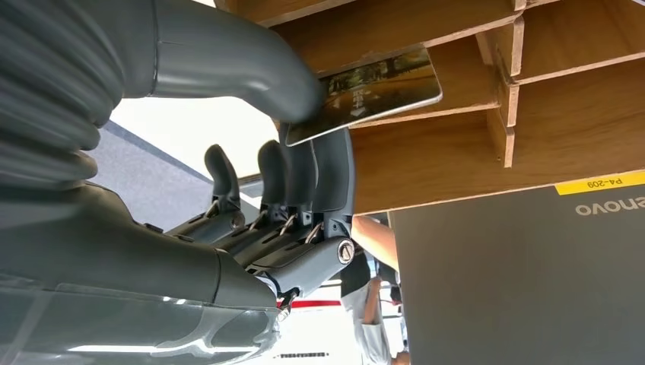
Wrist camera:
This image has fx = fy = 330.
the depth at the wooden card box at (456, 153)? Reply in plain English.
The wooden card box at (456, 153) lies at roughly 17.7 cm from the camera.
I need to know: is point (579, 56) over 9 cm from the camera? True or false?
true
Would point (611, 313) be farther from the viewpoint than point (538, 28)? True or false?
true
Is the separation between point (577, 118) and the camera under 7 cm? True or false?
false
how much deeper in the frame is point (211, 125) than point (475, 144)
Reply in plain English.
The range offset of point (211, 125) beyond point (475, 144) is 16.9 cm.
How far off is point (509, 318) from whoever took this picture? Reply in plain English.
Point (509, 318) appears at a camera distance of 23.3 cm.
